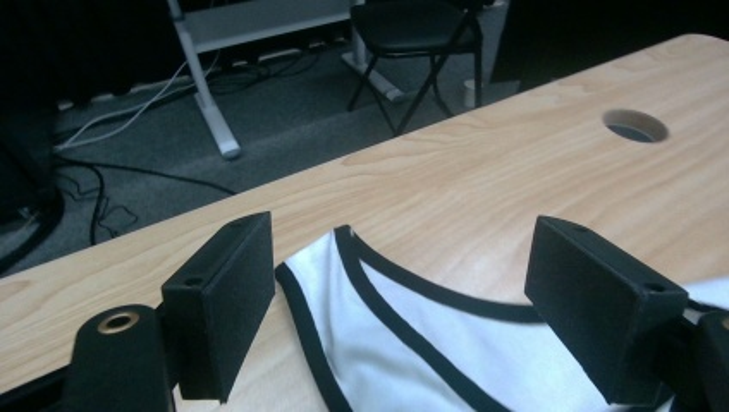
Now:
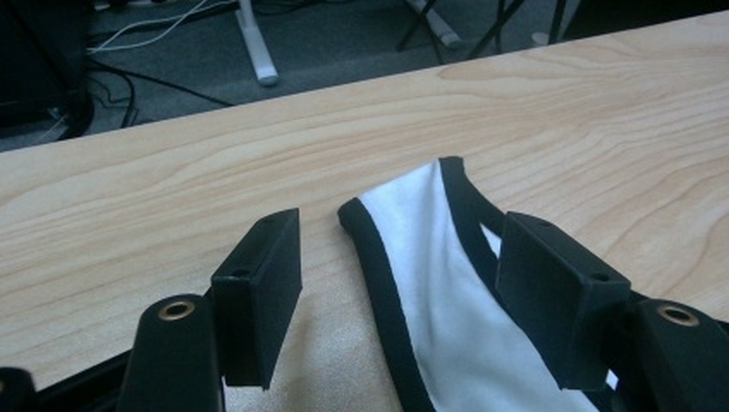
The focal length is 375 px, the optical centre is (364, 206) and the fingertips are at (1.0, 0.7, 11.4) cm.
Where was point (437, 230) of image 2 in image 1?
[333, 277]
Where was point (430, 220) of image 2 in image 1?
[329, 270]
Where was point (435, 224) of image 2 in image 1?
[331, 272]
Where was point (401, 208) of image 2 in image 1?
[313, 264]
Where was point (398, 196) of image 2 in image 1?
[311, 256]
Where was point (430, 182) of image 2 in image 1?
[329, 245]
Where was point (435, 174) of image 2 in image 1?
[332, 239]
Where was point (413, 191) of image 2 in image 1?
[320, 252]
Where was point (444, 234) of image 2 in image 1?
[339, 278]
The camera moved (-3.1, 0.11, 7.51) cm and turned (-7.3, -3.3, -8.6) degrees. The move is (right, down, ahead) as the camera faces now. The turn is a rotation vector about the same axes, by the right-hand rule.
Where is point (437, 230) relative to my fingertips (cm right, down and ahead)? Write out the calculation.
In image 1: (333, 277)
Lens distortion: small
Corrected for the turn = (333, 277) rotated by (7.3, 3.3, 8.6) degrees = (348, 225)
Shift in x = 348 - 437 = -89 px
Pixels from centre = 348 - 364 = -16 px
Depth = (focal length * move right - pixels from centre * move ahead) / shift = (375 * (-3.1) - (-16) * 7.51) / (-89) = (-1162.5 - (-120.16)) / (-89) = -1042.34 / (-89) = 11.7 cm
Right of the camera = (x - centre x) * depth / focal length = (437 - 364) * 11.7 / 375 = 2.3 cm
Down from the camera = (y - centre y) * depth / focal length = (230 - 206) * 11.7 / 375 = 0.7 cm
From the fingertips = (right, down, depth) - fingertips = (2.3, 0.7, 11.7) - (1.0, 0.7, 11.4) = (1.3, 0.0, 0.3) cm
Between the fingers? yes
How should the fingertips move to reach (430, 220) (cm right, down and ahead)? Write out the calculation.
In image 1: (329, 270)
Lens distortion: small
Corrected for the turn = (329, 270) rotated by (7.3, 3.3, 8.6) degrees = (345, 217)
Shift in x = 345 - 430 = -85 px
Pixels from centre = 345 - 364 = -19 px
Depth = (focal length * move right - pixels from centre * move ahead) / shift = (375 * (-3.1) - (-19) * 7.51) / (-85) = (-1162.5 - (-142.69)) / (-85) = -1019.81 / (-85) = 12.0 cm
Right of the camera = (x - centre x) * depth / focal length = (430 - 364) * 12.0 / 375 = 2.1 cm
Down from the camera = (y - centre y) * depth / focal length = (220 - 206) * 12.0 / 375 = 0.4 cm
From the fingertips = (right, down, depth) - fingertips = (2.1, 0.4, 12.0) - (1.0, 0.7, 11.4) = (1.1, -0.3, 0.6) cm
Between the fingers? maybe
